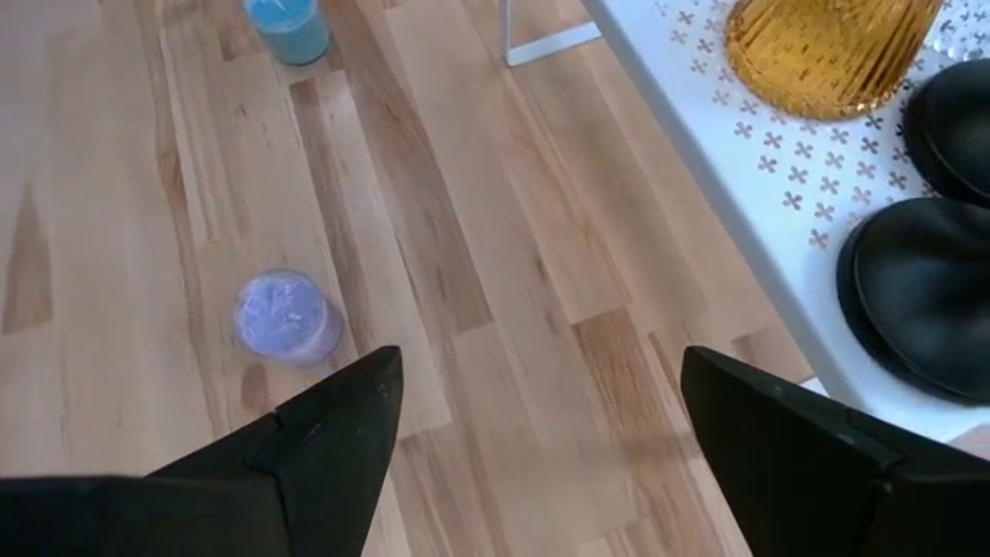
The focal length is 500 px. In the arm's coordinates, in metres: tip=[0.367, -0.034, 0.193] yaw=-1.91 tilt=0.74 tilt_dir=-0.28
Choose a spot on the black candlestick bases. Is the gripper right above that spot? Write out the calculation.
Black candlestick bases: pixel (928, 288)
Where the gripper would land: (542, 439)
Error right in the picture ≈ 0.118 m
Error up in the picture ≈ 0.032 m
Picture right, in the arm's axes = (cos(yaw), sin(yaw)) = (cos(-1.91), sin(-1.91)) = (-0.333, -0.943)
Picture up, in the arm's axes = (-sin(yaw), cos(yaw)) = (0.943, -0.333)
Move = error right * picture right + error up * picture up = 0.118 * (-0.333, -0.943) + 0.032 * (0.943, -0.333) = (-0.009, -0.122) m
Goal = tip + move = (0.367, -0.034) + (-0.009, -0.122) = (0.358, -0.156) m
Length of the move = sqrt((-0.009)^2 + (-0.122)^2) = 0.122 m
Lined up (within 0.02 m)? 0.122 >= 0.02, so no
